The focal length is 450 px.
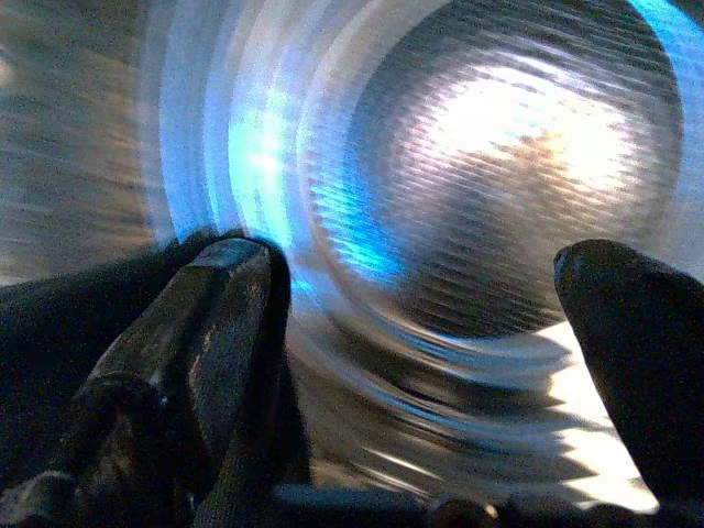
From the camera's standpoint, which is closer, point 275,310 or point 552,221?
point 275,310

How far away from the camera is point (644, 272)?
2.87 inches

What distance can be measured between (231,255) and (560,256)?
0.248ft

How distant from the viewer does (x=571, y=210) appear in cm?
38.7

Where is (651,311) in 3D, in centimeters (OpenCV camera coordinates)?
(4.7, 0.8, 6.9)

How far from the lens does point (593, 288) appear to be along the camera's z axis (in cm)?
8.7

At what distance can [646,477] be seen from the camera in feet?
0.230

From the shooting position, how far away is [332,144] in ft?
1.454

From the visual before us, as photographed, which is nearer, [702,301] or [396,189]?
[702,301]

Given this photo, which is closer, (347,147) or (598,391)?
(598,391)

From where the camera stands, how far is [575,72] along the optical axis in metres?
0.360

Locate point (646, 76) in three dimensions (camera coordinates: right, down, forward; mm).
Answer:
(232, -144, 350)

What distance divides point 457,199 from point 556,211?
8.7 centimetres

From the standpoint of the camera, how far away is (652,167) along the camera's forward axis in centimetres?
36.6

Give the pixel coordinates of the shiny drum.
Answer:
[495,165]

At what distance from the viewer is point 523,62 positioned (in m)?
0.369

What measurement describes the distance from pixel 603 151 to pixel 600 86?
52mm

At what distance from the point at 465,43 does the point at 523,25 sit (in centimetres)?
4.7
